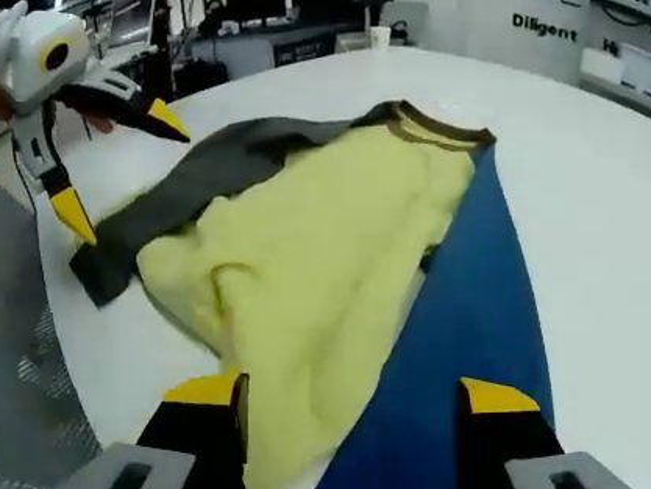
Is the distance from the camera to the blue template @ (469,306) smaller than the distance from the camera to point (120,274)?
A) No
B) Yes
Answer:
B
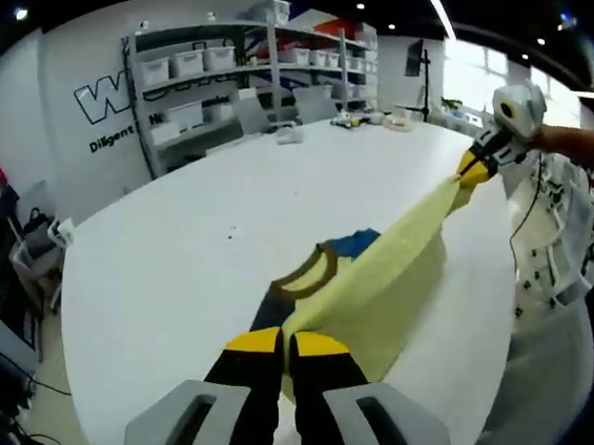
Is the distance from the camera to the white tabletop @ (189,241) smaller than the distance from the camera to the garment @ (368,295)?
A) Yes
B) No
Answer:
B
